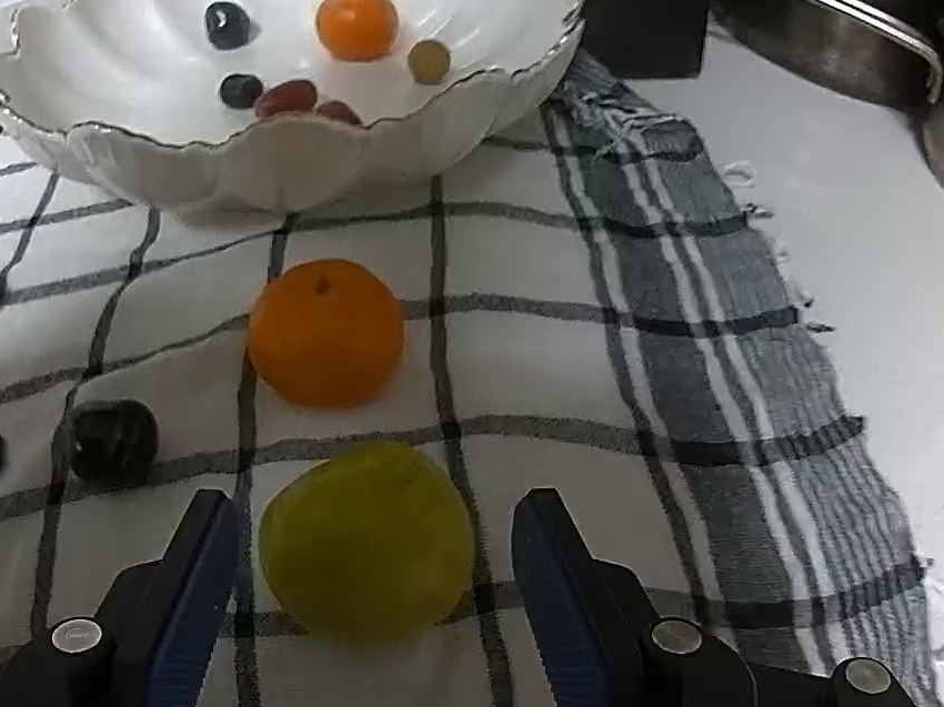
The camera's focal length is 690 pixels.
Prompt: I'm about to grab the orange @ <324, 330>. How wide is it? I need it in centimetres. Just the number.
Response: 4.6

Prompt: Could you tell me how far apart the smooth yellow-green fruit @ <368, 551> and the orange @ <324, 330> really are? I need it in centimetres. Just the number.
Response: 7.2

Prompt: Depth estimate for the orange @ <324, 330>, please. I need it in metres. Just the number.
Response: 0.190

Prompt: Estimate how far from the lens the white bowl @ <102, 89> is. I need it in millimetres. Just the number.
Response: 333

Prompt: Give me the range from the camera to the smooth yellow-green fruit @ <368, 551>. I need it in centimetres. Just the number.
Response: 13.5

